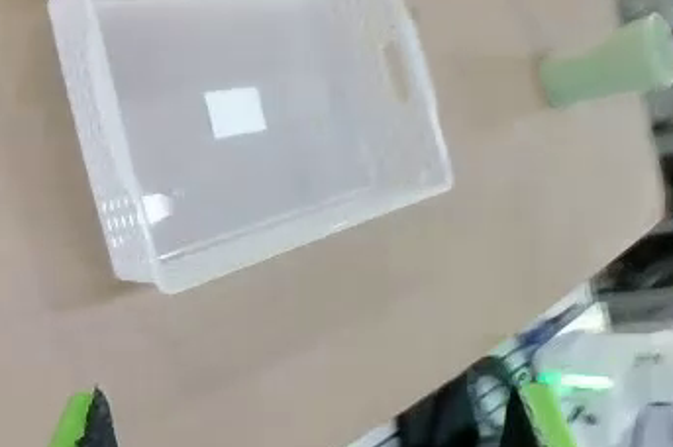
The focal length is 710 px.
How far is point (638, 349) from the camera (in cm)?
94.1
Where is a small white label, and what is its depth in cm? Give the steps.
Pixel: (236, 108)
Opposite edges: (231, 88), (239, 134)
Size in the image = √((239 − 231)² + (134 − 88)²) = 47 px
True size ≈ 3.6 cm
Depth = focal length × true size / size in the image = 710 × 3.6 / 47 = 54.4 cm
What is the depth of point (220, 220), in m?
0.510
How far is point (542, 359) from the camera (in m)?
0.987
